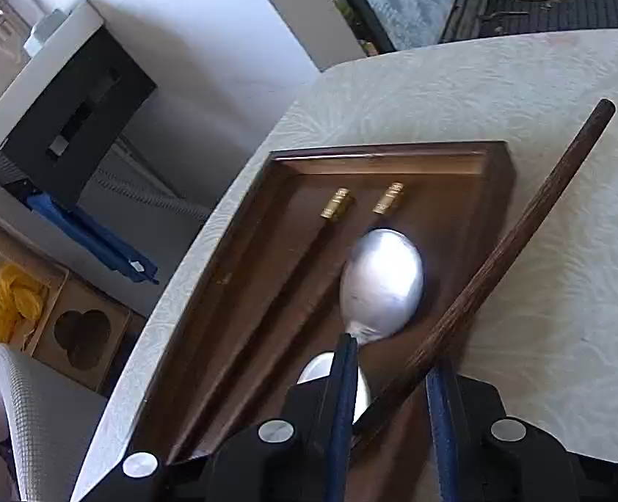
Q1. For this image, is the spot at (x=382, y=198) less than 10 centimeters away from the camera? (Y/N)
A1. N

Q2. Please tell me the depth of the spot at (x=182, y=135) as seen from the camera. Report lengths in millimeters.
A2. 1035 millimeters from the camera.

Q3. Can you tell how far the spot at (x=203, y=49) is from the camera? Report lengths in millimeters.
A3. 733 millimeters.

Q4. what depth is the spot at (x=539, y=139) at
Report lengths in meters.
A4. Roughly 0.231 meters from the viewpoint.

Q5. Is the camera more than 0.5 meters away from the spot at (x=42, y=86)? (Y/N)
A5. Y

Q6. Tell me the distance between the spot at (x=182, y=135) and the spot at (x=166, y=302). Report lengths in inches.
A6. It's about 30.3 inches.

